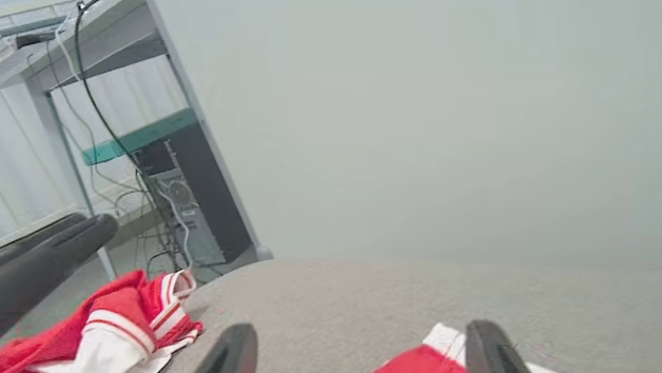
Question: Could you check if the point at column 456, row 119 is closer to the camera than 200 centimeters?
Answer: yes

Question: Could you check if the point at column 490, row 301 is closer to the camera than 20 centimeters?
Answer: no

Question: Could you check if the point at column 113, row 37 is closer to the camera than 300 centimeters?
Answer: yes

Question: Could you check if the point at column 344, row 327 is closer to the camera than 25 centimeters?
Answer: no

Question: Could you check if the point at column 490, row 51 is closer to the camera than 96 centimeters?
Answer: yes

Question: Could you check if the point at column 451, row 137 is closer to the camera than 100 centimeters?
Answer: yes

